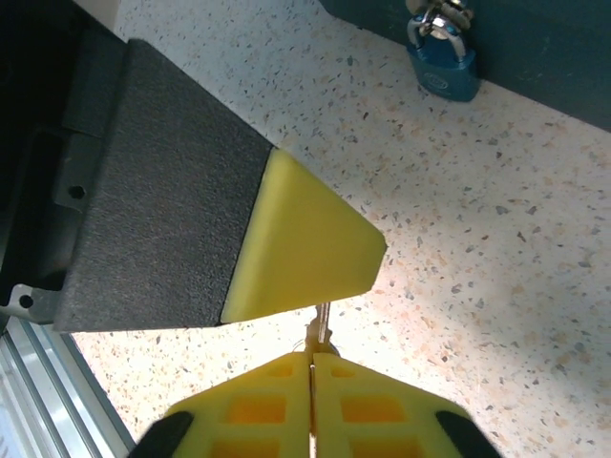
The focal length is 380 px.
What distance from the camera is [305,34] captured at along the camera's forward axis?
192 mm

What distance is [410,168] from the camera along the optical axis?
6.22 inches

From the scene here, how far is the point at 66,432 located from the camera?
267 millimetres

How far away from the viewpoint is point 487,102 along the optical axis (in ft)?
0.475

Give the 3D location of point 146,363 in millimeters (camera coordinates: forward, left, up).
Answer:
(231, 100, -81)

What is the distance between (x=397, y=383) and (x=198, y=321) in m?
0.040

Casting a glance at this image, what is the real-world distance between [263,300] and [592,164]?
0.125 metres

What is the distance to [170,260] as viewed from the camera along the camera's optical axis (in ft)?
0.226

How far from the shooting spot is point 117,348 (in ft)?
0.810

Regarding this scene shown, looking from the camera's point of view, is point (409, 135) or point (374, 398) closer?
point (374, 398)

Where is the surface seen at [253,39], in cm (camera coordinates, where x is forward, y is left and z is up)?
(20.9, 3.0, 10.9)

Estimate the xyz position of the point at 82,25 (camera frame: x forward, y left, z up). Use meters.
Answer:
(0.077, 0.047, 0.043)

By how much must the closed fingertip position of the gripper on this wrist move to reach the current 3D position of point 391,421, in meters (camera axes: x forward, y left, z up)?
(-0.027, -0.014, 0.001)

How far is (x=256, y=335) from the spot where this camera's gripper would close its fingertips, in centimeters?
10.3

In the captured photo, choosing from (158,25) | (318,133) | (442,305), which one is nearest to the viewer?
(442,305)

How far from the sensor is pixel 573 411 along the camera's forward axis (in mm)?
123

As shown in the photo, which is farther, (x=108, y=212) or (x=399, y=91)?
(x=399, y=91)

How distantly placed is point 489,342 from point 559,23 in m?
0.104

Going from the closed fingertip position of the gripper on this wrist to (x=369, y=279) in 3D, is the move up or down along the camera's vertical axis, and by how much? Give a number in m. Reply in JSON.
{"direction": "up", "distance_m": 0.024}

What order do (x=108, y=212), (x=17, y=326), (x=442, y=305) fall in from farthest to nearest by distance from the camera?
(x=17, y=326) > (x=442, y=305) > (x=108, y=212)

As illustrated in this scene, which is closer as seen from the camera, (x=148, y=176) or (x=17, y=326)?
(x=148, y=176)

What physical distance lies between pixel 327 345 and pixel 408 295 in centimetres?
6.9

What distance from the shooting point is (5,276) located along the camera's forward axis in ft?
0.259

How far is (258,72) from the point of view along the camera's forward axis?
20.6cm

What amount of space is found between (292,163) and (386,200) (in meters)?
0.101

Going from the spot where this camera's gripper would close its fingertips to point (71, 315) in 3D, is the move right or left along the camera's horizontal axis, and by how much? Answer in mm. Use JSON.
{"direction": "left", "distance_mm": 46}
